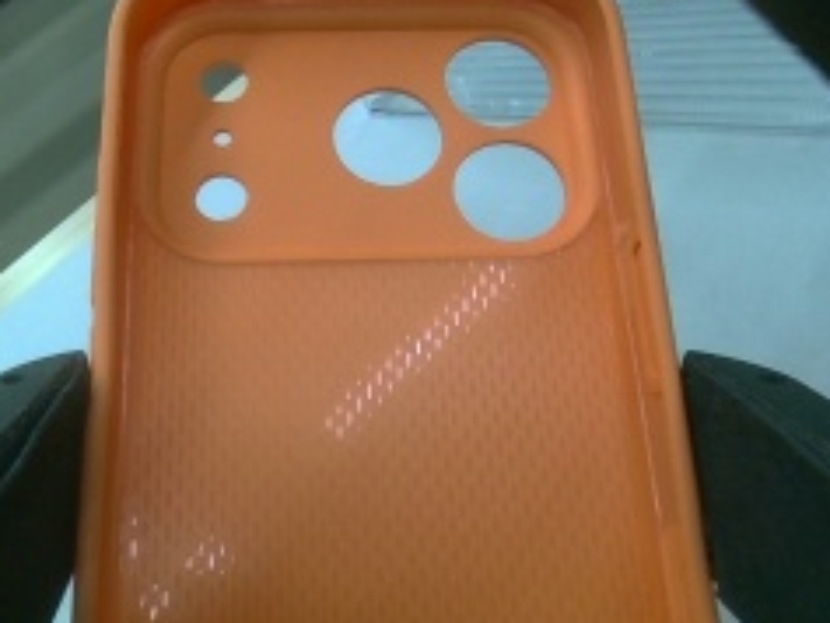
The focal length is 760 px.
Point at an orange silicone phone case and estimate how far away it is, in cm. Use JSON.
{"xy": [393, 586], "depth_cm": 8.7}
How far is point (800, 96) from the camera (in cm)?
25.4
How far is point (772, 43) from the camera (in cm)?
28.1
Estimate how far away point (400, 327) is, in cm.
9.6
